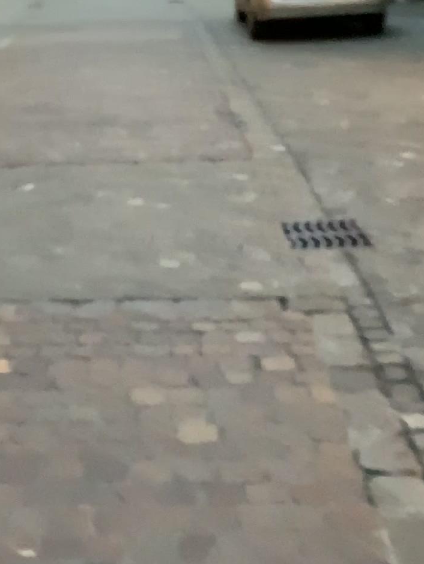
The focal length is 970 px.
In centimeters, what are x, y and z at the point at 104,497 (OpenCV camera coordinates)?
(-26, 53, 237)

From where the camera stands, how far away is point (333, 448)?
2.60 metres

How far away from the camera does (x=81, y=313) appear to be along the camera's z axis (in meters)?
3.50

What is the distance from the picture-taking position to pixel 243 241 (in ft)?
14.1

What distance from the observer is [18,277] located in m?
3.89

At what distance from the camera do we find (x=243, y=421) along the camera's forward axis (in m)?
2.74

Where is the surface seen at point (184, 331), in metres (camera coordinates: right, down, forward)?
(-0.09, 0.17, 3.34)

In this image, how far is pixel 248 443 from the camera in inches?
103

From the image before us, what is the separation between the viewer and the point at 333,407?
282cm

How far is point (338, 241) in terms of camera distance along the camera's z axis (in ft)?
14.0

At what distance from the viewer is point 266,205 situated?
4820 mm
